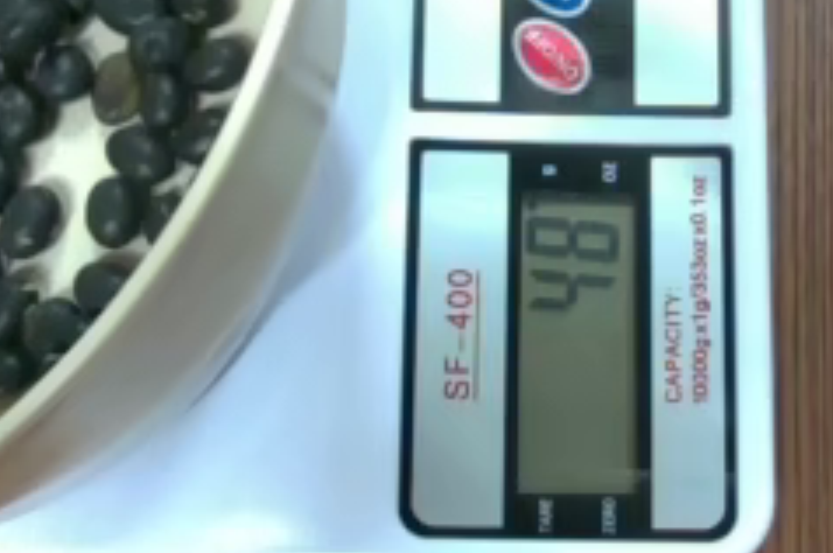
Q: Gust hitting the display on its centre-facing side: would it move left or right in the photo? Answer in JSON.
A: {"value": "right"}
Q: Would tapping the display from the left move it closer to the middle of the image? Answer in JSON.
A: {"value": "no"}
